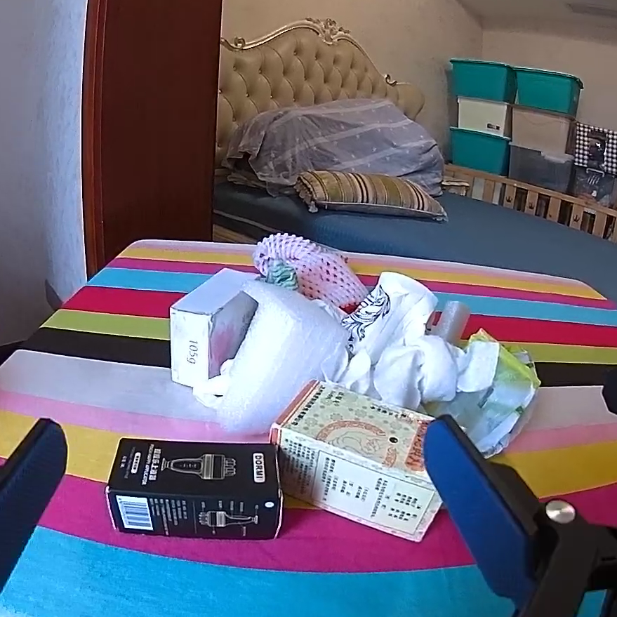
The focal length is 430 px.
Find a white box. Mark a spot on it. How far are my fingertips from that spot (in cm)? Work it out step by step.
Where the fingertips would meet: pixel (245, 413), depth ≈ 13.1 cm
White box: pixel (209, 331), depth ≈ 30.3 cm
Ahead = object depth - fingertip depth = 30.3 - 13.1 = 17.2 cm
Right of the fingertips ≈ -2.6 cm
Down from the fingertips ≈ -1.3 cm
Total distance = √(ahead² + right² + down²) = √(17.2² + (-2.6)² + (-1.3)²) = 17.4 cm
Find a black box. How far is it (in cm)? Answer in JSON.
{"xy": [196, 489], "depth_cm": 19.2}
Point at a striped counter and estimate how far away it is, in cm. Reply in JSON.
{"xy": [248, 598], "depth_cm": 17.3}
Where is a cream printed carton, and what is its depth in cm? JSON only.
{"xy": [356, 472], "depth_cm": 20.3}
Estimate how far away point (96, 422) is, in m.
0.286
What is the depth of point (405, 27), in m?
2.714
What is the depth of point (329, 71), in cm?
231.7
